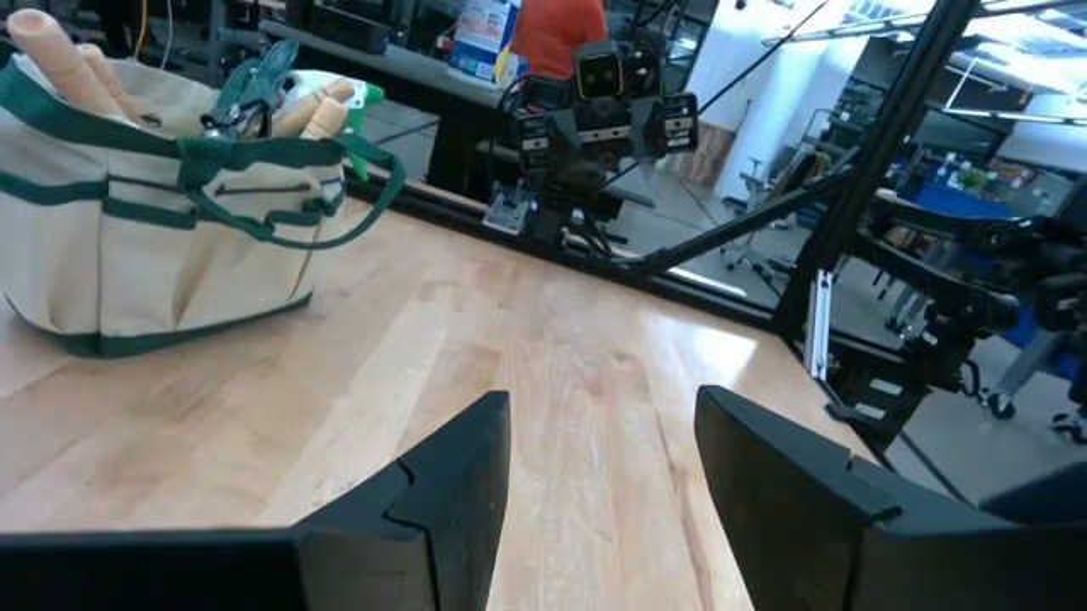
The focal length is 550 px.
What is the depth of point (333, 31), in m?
0.995
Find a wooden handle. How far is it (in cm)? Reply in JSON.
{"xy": [292, 117], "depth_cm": 35.9}
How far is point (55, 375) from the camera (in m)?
0.294
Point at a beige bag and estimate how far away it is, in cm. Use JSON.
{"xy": [167, 229], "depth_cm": 29.6}
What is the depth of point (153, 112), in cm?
34.9
